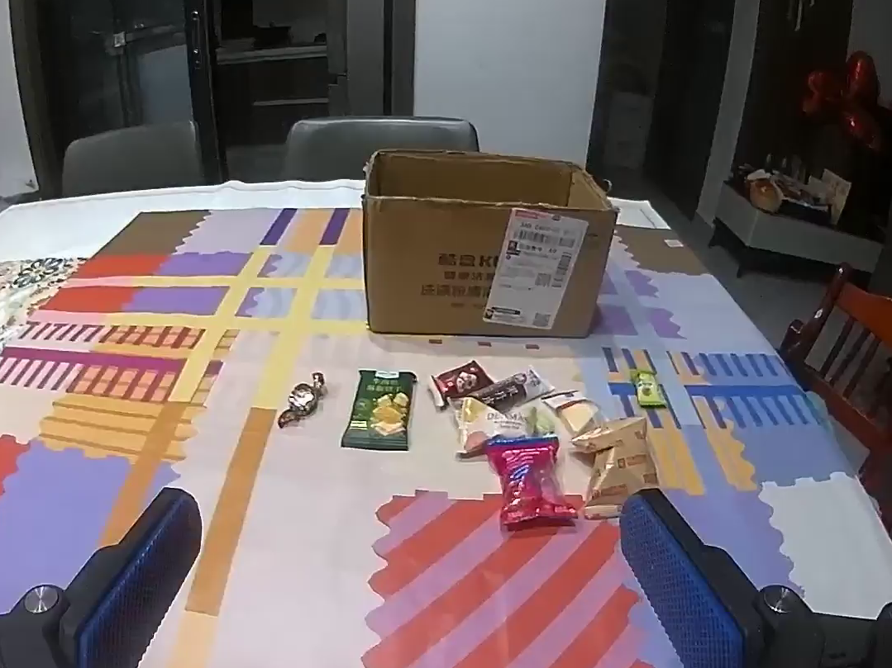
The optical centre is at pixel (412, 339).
Operator: Give the candy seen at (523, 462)'s coordinates in the camera frame, in centimeters, with axes x forward, y right, z up.
Robot: (36.1, 8.4, -8.5)
Operator: Give me the signed offset of the green packet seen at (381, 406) from the camera along each of the axes x forward, y right, z up, in centimeters.
Robot: (42.9, -2.4, -5.0)
